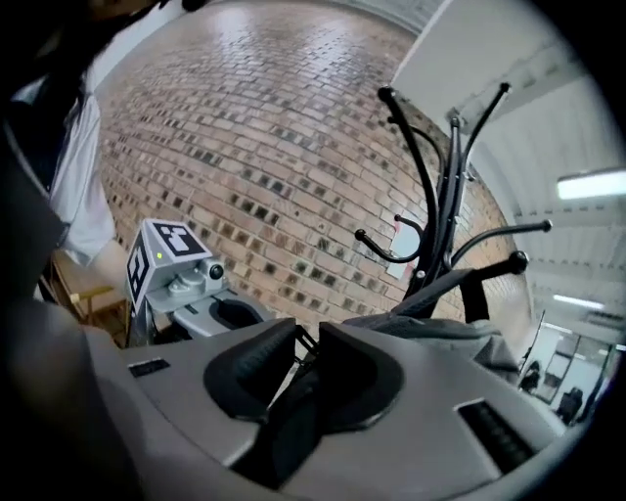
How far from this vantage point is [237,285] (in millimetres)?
560

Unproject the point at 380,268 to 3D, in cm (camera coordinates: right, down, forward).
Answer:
(31.3, 9.0, 62.0)

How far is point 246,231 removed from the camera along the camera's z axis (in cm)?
55.9

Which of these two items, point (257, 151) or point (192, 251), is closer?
point (192, 251)

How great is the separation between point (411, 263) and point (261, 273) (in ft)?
2.276

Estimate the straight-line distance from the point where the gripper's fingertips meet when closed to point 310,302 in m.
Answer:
0.519

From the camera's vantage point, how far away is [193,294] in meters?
0.112

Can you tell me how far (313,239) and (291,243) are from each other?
87 mm

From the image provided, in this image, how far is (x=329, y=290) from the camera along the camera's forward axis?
601 mm

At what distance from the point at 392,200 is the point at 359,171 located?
203mm

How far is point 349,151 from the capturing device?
0.588 m

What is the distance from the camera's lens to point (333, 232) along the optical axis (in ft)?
1.948

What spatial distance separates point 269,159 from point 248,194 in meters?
0.176

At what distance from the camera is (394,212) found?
24.33 inches

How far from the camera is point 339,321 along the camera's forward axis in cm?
61.0

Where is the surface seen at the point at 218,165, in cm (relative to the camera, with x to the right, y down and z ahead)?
(-40.0, -36.2, 53.3)

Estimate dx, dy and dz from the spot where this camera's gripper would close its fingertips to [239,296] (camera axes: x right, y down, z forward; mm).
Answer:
(-74, 2, 48)

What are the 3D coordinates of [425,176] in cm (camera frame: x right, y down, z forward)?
(15.0, -9.4, 15.1)

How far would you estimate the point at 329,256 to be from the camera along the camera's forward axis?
596 mm

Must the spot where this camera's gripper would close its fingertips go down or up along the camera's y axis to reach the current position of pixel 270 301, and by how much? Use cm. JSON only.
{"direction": "down", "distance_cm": 16.8}

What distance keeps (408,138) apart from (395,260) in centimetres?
17.9

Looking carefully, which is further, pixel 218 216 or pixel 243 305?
pixel 218 216

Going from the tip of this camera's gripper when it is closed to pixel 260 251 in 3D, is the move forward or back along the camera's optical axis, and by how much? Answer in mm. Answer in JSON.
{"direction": "forward", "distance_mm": 461}

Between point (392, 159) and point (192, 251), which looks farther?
point (392, 159)

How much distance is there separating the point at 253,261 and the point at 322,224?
1.030ft
